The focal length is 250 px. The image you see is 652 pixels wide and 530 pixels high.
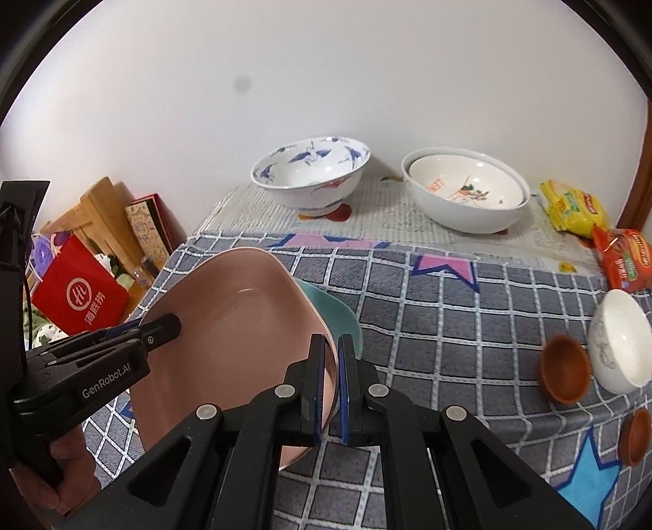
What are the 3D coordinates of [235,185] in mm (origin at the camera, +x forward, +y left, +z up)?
(511, 215, 207)

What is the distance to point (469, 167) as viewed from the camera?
0.35 metres

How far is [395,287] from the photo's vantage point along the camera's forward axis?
0.866 feet

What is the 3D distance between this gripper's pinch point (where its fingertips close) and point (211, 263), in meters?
0.11

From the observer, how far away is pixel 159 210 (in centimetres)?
59.4

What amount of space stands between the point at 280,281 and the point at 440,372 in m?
0.16

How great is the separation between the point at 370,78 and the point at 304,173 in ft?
0.68

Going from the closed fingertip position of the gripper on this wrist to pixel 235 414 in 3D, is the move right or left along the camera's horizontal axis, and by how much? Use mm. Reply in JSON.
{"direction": "left", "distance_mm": 32}

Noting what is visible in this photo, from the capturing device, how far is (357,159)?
0.36m

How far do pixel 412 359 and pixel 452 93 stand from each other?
0.40 metres

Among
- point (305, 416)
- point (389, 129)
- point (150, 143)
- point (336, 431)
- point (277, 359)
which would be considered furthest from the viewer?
point (150, 143)

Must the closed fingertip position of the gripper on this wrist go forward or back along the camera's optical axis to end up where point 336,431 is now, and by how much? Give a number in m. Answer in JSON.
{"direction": "forward", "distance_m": 0.045}

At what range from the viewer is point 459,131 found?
1.111ft

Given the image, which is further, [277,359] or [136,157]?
[136,157]

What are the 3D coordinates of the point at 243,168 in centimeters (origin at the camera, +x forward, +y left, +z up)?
(47.7, 18.6, 23.4)

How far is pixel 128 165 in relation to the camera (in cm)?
50.0

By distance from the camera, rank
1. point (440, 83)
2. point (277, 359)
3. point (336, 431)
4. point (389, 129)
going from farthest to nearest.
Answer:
point (389, 129)
point (440, 83)
point (336, 431)
point (277, 359)

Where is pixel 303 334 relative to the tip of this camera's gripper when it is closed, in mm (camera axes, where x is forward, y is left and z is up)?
(13, 17, 4)

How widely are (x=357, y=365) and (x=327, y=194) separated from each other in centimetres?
26.3

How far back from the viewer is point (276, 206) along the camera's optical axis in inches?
16.42

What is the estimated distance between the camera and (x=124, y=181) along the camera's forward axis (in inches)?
21.40

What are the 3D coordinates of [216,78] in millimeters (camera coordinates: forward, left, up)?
(332, 220, 384)

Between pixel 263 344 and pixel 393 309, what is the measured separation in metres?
0.15

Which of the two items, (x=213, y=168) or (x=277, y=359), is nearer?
(x=277, y=359)

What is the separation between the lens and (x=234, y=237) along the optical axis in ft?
1.20

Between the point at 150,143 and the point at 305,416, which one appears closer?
the point at 305,416

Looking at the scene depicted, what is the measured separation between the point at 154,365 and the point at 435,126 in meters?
0.49
